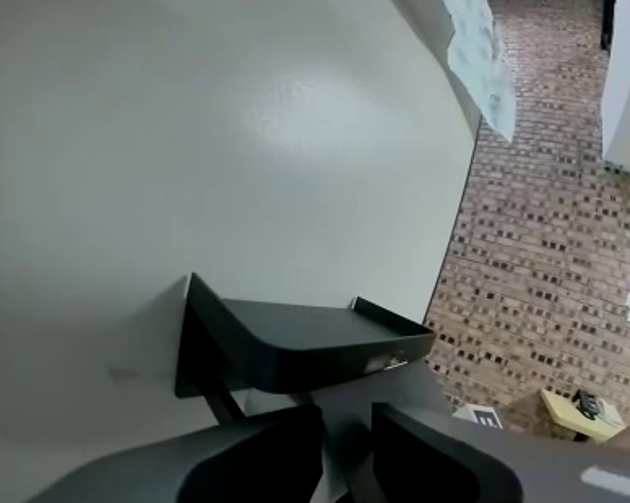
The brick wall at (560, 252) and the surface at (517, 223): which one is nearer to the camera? The brick wall at (560, 252).
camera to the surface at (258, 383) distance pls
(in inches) 3.9 inches.
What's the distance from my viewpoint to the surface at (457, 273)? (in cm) 181.4 centimetres.
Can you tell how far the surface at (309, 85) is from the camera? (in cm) 18.6 centimetres.
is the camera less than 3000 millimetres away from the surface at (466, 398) Yes.
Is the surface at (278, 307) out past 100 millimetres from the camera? Yes.
